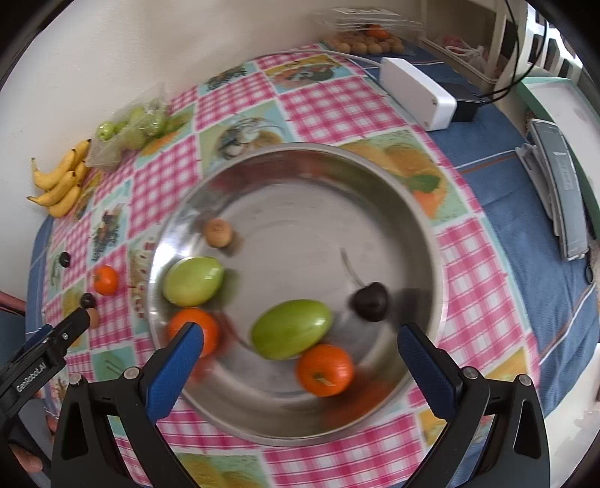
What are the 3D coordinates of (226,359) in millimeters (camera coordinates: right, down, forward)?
(-60, 84, 171)

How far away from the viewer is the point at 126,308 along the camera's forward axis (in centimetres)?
20.8

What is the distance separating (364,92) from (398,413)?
0.347m

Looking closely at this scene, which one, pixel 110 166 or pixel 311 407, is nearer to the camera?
pixel 311 407

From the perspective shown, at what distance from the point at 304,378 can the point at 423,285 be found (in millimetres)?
100

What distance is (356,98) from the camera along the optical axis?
0.760 ft

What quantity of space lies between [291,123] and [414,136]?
0.460 ft

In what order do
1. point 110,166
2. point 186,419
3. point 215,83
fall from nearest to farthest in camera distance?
point 186,419 < point 110,166 < point 215,83

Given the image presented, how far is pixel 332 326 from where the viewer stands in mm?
165

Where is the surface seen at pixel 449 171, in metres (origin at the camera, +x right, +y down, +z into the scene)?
(0.150, -0.086, 0.181)

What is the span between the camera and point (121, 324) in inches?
8.04

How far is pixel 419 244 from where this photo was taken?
0.144m

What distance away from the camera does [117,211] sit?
261 mm

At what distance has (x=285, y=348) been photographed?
0.452 feet

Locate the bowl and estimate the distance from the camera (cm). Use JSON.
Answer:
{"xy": [431, 240], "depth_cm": 13.5}

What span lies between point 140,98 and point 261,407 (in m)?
0.539

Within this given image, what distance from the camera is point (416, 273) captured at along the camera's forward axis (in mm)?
147

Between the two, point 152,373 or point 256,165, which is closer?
point 152,373
